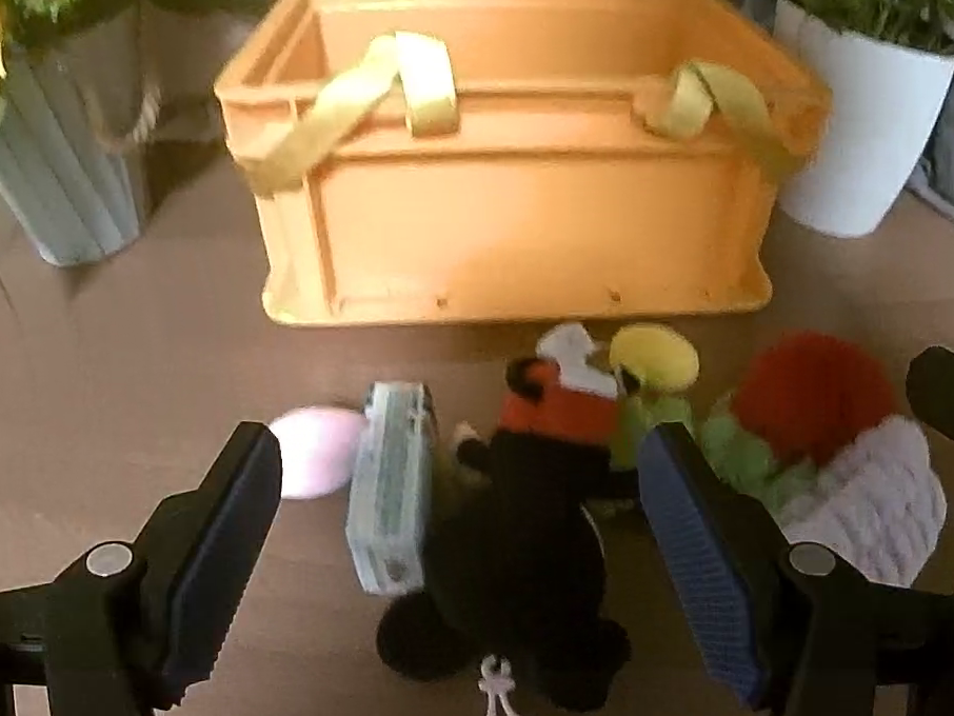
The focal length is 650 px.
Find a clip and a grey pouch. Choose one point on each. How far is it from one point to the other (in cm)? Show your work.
Clip: at (498, 676), depth: about 20.1 cm
Grey pouch: at (392, 498), depth: about 21.4 cm
Difference in the image plane: about 7.8 cm
Depth difference = 21.4 - 20.1 = 1.3 cm
Distance = sqrt(difference in the image plane^2 + depth difference^2) = sqrt(7.8^2 + 1.3^2) = 7.9 cm
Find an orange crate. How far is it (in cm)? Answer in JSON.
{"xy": [521, 161], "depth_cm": 29.3}
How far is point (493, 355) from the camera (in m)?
0.34
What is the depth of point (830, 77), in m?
0.34
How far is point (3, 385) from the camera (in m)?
0.31
